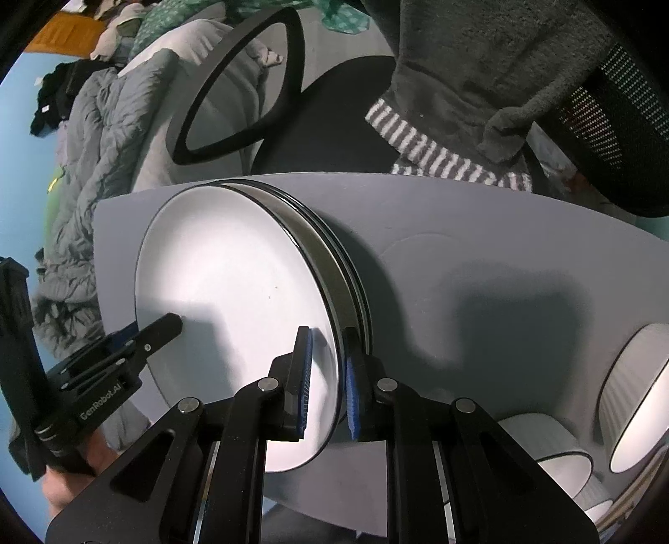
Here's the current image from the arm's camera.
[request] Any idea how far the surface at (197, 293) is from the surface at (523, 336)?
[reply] 205 millimeters
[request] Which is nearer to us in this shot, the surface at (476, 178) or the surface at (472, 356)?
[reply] the surface at (472, 356)
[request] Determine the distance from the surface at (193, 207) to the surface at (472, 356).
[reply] 181 millimeters
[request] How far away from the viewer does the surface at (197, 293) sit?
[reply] 158 millimeters
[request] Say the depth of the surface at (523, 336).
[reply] 111 millimeters
